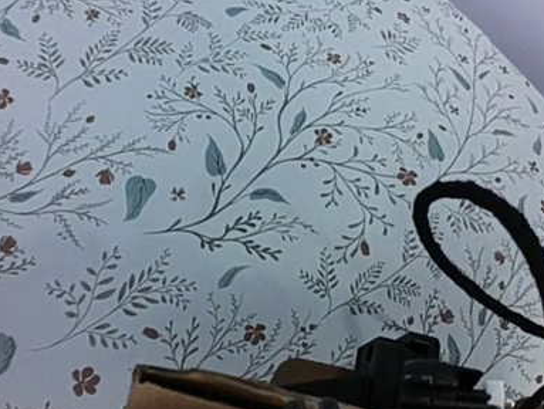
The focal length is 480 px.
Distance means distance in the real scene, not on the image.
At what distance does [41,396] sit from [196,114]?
218 millimetres

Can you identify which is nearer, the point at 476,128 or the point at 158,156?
the point at 158,156

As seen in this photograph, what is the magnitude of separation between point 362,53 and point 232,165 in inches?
7.32

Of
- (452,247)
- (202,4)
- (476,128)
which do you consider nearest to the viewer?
(452,247)

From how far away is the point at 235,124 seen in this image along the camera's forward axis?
35.3 cm

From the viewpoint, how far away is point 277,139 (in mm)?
357

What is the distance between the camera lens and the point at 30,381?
0.237 meters

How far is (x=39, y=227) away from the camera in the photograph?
0.276 metres

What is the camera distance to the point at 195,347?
27.4 centimetres

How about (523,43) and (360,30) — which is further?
(523,43)

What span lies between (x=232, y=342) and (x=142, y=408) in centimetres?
19.8

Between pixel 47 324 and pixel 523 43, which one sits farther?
pixel 523 43

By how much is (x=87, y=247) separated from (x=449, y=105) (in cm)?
34.4

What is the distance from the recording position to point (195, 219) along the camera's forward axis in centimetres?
31.1

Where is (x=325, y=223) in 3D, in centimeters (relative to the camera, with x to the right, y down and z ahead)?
(3.8, 1.3, 33.7)

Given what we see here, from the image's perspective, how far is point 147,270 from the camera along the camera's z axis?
28.6cm

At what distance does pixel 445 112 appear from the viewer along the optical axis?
428 millimetres

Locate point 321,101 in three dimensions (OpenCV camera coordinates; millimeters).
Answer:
(40, -84, 388)

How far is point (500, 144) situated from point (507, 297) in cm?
16.1

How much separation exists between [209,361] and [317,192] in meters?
0.143

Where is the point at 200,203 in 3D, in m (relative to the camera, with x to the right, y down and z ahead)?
(-0.047, 0.000, 0.317)

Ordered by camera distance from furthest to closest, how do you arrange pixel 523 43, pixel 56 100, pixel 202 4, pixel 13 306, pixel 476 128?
pixel 523 43 → pixel 476 128 → pixel 202 4 → pixel 56 100 → pixel 13 306

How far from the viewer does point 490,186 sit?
15.88 inches
